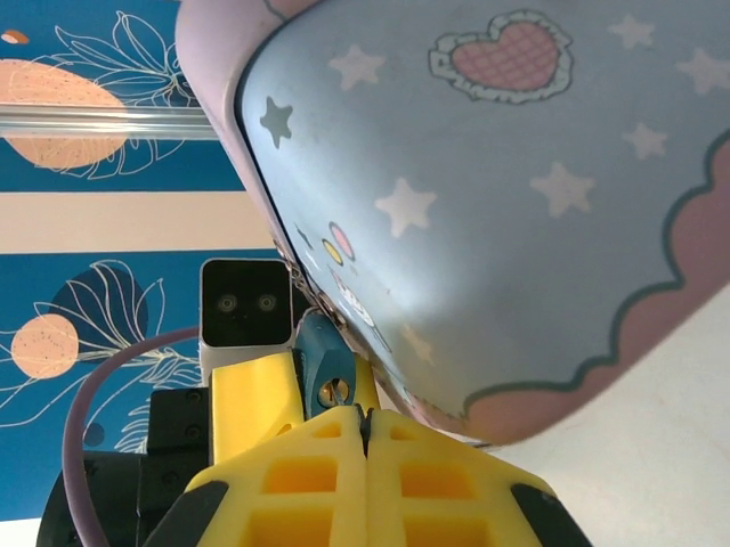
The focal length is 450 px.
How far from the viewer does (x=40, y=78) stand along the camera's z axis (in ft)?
2.23

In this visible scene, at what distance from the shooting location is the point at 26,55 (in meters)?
0.63

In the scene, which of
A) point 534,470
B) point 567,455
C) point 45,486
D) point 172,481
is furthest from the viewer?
point 45,486

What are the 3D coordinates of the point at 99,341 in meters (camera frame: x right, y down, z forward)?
(-0.431, 0.111, 0.729)

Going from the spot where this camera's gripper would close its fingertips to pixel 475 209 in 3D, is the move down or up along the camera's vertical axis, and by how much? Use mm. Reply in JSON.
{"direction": "up", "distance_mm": 42}

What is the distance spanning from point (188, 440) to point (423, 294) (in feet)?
0.49

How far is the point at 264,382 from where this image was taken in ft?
0.41

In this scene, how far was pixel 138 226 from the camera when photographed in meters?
0.77

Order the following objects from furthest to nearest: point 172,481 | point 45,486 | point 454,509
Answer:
1. point 45,486
2. point 172,481
3. point 454,509

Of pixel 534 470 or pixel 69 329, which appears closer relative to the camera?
pixel 534 470

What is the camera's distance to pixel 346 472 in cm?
6.7

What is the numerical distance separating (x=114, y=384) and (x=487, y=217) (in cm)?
80.6

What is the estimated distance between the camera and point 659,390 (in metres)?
0.18

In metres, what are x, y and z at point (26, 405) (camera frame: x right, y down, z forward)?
(-0.529, 0.208, 0.699)

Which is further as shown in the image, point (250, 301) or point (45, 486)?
point (45, 486)

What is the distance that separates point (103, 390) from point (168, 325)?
141 millimetres

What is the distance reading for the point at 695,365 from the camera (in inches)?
6.57

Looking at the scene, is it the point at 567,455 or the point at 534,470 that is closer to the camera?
the point at 567,455

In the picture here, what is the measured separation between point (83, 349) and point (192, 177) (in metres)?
0.34

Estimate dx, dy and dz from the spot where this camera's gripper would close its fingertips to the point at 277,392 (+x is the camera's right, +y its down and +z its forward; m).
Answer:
(-0.024, -0.002, 0.026)

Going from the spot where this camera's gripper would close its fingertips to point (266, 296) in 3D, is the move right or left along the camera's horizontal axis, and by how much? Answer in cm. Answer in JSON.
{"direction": "left", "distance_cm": 4.7}

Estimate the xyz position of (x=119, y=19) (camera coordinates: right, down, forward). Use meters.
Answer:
(-0.315, -0.328, 0.573)

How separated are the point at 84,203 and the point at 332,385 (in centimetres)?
82.0

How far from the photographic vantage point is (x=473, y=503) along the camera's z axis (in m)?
0.06

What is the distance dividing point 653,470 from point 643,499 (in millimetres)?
16

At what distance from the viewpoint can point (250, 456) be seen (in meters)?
0.07

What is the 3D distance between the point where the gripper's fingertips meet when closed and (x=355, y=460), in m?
0.03
